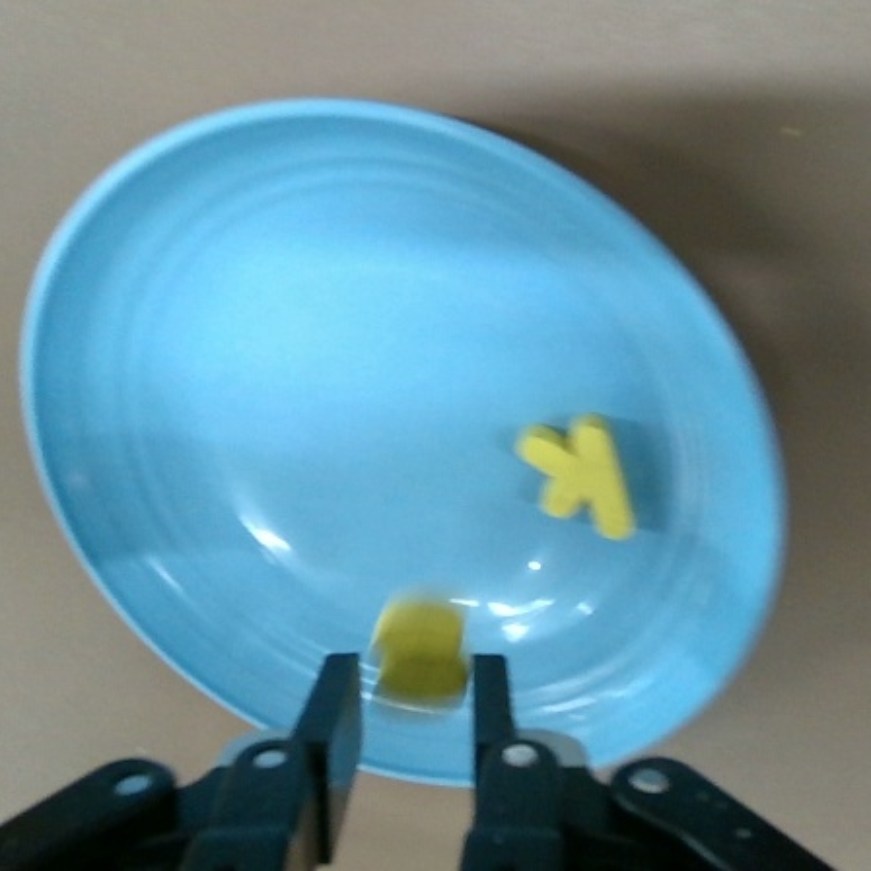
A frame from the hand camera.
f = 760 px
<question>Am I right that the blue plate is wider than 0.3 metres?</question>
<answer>No.</answer>
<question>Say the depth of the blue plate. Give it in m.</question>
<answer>Roughly 0.197 metres.</answer>
